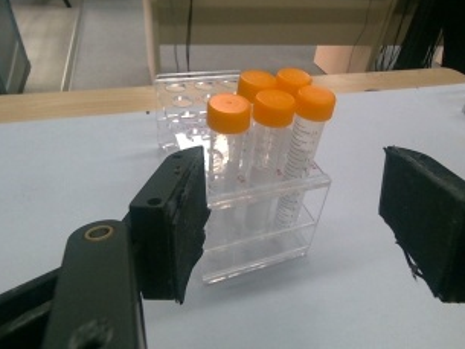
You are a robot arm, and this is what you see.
**Question:** What would you say the width of the orange cap seen at (227, 107) is?
1) 19mm
2) 167mm
3) 40mm
4) 81mm
**Answer:** 1)

**Question:** Estimate depth: the orange cap seen at (227, 107).
1) 329mm
2) 155mm
**Answer:** 2)

**Question:** The orange-capped tube seen at (256, 80) — depth?
1) 82mm
2) 180mm
**Answer:** 2)

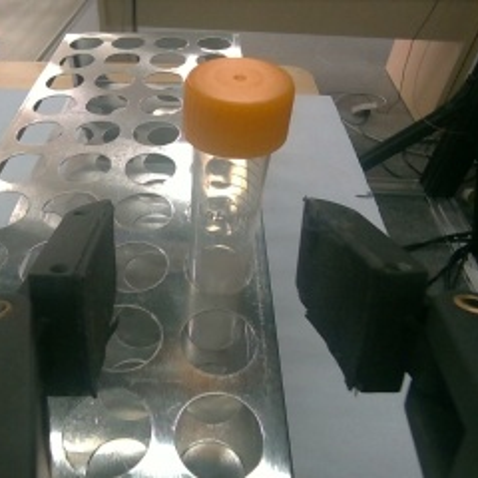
**Question:** Estimate depth: the orange cap seen at (238, 88).
1) 172mm
2) 40mm
3) 83mm
4) 19mm
**Answer:** 3)

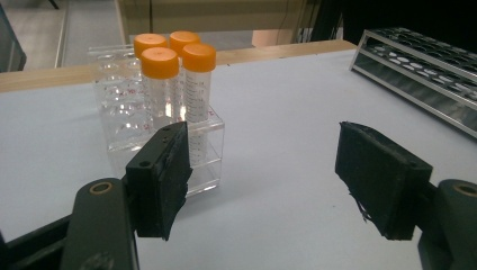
**Question:** Estimate depth: the orange cap seen at (160, 60).
1) 562mm
2) 216mm
3) 134mm
4) 348mm
**Answer:** 3)

